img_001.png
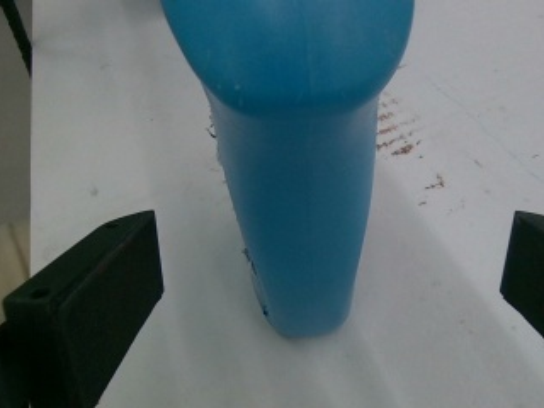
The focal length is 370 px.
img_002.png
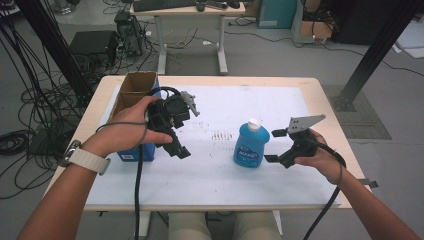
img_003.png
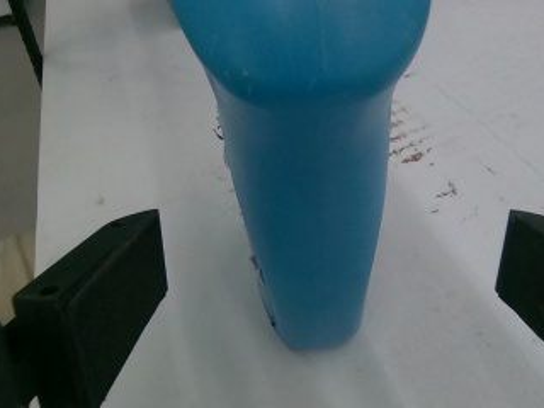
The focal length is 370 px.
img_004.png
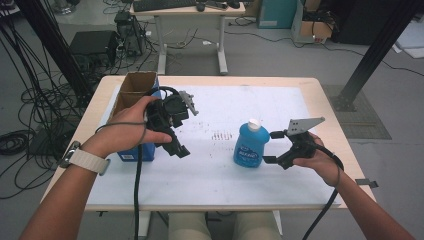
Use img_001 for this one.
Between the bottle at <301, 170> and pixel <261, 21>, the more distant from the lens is the bottle at <301, 170>.
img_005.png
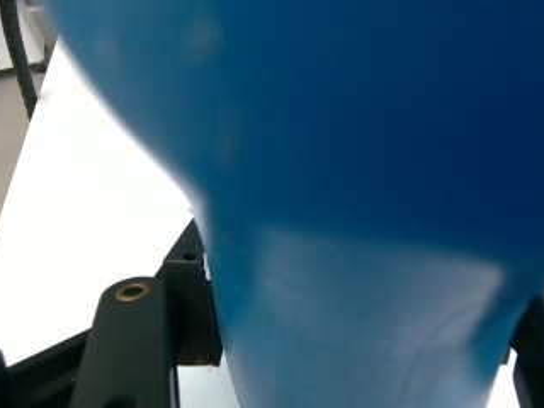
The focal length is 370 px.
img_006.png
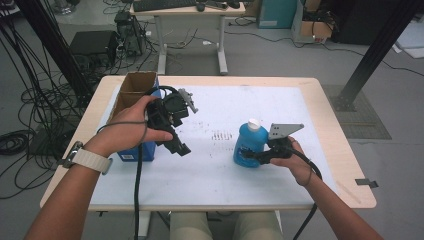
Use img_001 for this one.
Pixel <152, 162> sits 10 inches from the camera.
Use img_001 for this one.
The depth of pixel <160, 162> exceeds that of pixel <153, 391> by 3 inches.
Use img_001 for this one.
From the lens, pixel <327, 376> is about 7 inches away.
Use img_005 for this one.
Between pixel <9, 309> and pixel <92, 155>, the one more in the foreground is pixel <9, 309>.
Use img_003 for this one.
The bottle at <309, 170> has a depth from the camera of 3 inches.
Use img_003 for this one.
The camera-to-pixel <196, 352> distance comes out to 7 inches.
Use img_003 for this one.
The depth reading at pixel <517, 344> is 6 inches.
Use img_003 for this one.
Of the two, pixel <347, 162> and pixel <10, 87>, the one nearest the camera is pixel <347, 162>.
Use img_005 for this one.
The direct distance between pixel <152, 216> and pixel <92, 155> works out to 4 inches.
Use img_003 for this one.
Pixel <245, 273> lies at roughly 8 inches from the camera.
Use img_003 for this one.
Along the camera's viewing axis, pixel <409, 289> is 7 inches out.
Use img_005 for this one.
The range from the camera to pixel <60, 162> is 11 inches.
